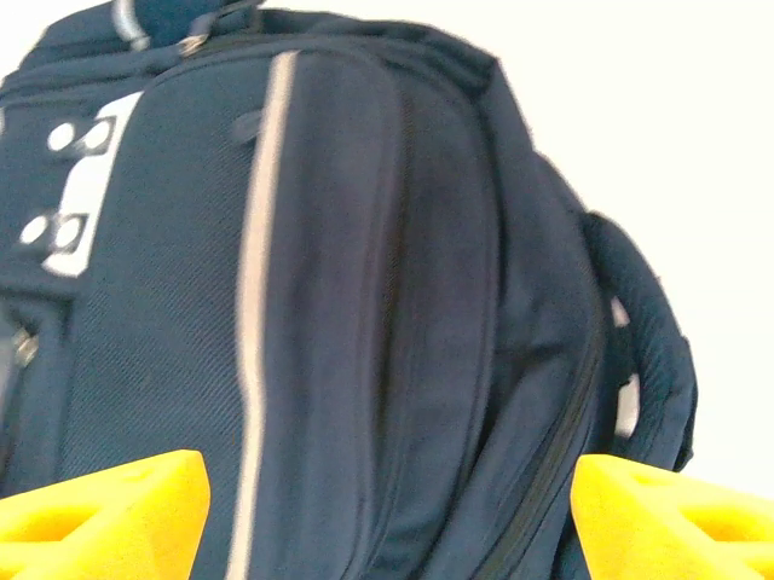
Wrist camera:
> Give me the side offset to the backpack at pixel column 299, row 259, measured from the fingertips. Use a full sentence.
The lateral shift required before the jaws line up with the backpack is 3.4 centimetres to the left.
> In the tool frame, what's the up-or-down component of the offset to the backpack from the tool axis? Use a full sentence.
Viewed through the wrist-mounted camera, the backpack is displaced vertically from the gripper's boresight by 0.6 centimetres up.
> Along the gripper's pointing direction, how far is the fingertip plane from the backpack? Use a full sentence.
Measured along the approach axis, the fingertips are short of the backpack by 9.3 centimetres.
